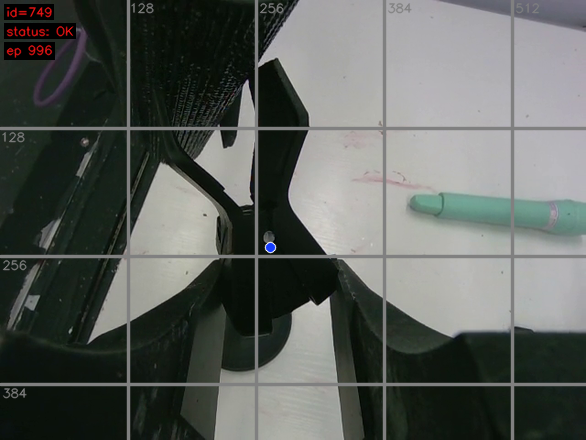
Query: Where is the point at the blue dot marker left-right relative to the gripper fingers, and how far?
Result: left 0.3cm
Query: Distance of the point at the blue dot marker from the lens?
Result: roughly 12.8cm
